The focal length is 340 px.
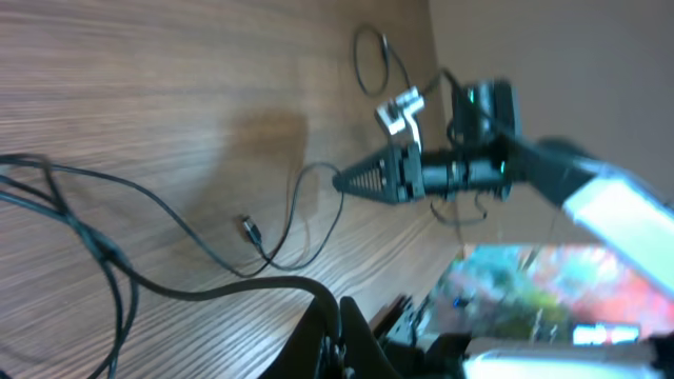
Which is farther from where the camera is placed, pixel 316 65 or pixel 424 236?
pixel 424 236

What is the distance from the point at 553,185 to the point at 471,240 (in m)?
0.641

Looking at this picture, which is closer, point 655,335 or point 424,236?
point 655,335

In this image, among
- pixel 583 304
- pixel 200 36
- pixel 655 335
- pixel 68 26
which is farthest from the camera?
pixel 583 304

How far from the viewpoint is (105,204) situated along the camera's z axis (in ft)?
0.865

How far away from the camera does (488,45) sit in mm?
822

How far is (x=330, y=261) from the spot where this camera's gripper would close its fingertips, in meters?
0.397

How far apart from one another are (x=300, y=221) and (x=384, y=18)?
0.456 meters

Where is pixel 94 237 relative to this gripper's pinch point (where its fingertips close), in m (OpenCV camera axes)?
(-0.184, 0.002, 0.162)

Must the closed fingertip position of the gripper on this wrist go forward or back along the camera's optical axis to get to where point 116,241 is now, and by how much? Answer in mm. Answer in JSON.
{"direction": "forward", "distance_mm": 173}

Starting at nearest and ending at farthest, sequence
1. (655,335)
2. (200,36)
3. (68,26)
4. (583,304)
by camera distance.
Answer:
(68,26) < (200,36) < (655,335) < (583,304)

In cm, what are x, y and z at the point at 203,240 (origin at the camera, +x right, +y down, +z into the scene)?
(-13.0, 4.9, 33.0)

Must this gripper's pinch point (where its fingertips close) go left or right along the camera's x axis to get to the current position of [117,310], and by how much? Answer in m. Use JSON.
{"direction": "left", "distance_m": 0.173}

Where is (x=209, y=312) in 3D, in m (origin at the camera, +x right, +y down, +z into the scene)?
(-0.125, 0.118, 0.330)

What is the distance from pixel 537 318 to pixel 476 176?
2345mm

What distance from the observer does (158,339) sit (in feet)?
0.954

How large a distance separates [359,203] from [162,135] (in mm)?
324

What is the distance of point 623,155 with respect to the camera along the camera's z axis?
0.726m

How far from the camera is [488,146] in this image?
1.274ft

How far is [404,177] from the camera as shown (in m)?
0.380

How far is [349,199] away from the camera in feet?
1.748

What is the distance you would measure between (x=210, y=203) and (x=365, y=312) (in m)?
0.335

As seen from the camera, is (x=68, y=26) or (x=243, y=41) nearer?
(x=68, y=26)

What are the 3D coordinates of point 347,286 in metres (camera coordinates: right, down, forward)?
(0.014, 0.146, 0.517)

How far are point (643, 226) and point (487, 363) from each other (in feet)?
0.765

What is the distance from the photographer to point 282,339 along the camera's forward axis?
40.6cm

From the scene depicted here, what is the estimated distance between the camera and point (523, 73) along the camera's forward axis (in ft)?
2.607
